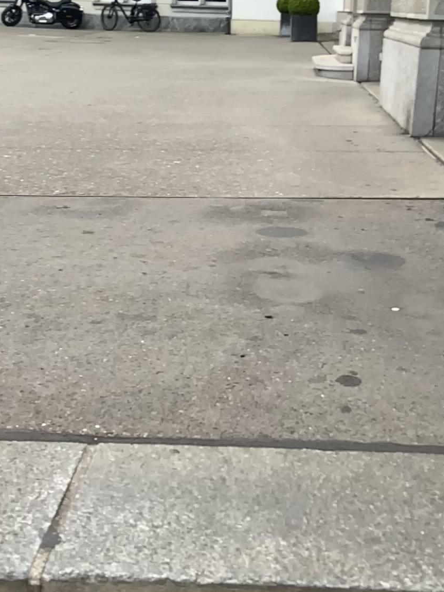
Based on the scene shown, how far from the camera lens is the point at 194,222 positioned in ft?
10.4

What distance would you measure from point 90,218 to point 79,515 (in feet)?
7.08

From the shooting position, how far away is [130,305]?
2135mm

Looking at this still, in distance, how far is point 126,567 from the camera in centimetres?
113

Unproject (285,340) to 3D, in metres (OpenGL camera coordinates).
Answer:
(0.14, -0.10, -1.88)

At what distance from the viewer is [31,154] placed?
488cm

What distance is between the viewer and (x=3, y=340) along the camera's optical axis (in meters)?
1.87

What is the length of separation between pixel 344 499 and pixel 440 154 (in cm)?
389

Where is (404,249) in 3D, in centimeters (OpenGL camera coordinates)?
(60, 15, -273)

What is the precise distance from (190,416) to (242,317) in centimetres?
56

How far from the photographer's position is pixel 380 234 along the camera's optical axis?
2960 mm

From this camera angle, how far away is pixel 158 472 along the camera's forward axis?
1.33 metres

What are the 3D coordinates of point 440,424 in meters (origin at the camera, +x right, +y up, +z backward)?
(0.39, -0.23, -1.50)

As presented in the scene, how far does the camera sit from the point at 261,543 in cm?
116

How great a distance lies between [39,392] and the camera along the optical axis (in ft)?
5.25
